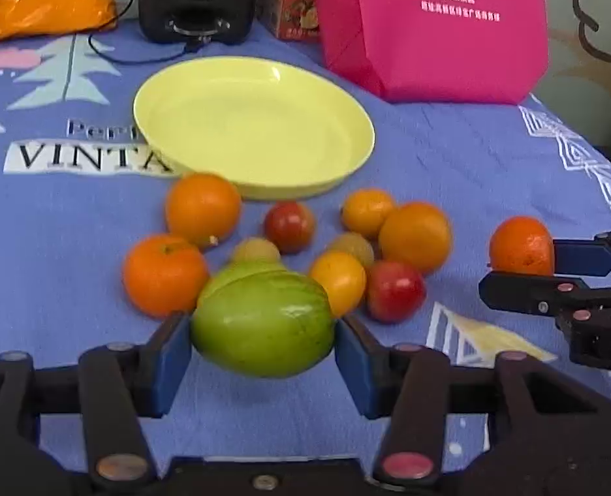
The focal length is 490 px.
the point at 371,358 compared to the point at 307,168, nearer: the point at 371,358
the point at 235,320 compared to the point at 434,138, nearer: the point at 235,320
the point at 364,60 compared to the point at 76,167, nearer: the point at 76,167
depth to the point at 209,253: 269 mm
